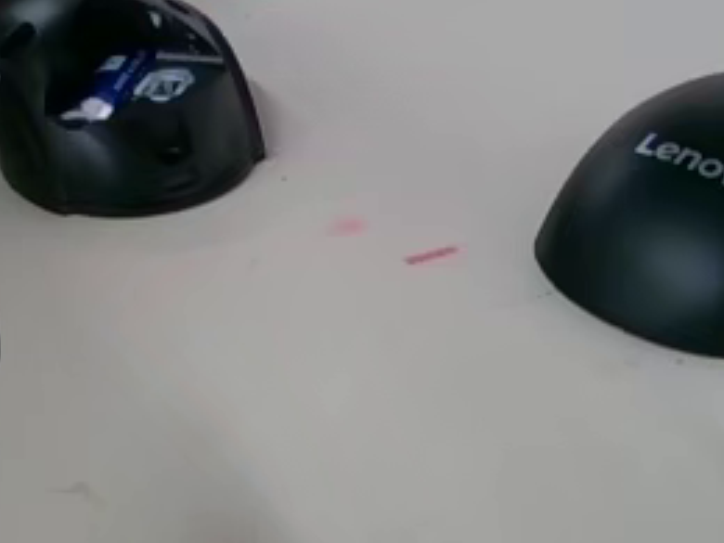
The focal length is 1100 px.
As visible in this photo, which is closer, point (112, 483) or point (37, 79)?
point (112, 483)

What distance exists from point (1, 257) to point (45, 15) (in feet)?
0.204

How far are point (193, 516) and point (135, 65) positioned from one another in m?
0.117

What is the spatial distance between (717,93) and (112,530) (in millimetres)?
150

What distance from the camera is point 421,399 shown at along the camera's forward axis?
0.189 metres

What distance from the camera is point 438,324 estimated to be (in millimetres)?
209

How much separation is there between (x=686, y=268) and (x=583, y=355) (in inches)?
0.97

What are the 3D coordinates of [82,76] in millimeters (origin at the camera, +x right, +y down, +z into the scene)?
(-62, -43, 237)

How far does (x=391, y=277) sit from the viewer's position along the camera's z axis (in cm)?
22.2

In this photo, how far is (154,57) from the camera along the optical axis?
0.797 ft

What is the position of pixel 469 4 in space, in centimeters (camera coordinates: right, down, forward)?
(3.4, -8.7, 35.8)

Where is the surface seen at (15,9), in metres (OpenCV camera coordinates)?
(-0.082, -0.062, 0.251)

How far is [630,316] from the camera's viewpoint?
0.687 ft

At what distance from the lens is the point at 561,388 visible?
0.639 ft

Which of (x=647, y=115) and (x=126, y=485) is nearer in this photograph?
(x=126, y=485)

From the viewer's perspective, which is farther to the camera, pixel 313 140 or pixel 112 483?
pixel 313 140

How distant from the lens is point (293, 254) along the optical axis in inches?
8.94

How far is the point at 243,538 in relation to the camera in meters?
0.159

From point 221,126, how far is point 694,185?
10.2cm

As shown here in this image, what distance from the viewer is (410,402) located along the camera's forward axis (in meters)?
0.188

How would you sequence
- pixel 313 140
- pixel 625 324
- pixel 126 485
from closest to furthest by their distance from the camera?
pixel 126 485 → pixel 625 324 → pixel 313 140

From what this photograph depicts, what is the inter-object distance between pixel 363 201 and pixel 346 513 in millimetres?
99

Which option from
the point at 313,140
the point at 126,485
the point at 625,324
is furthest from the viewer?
the point at 313,140
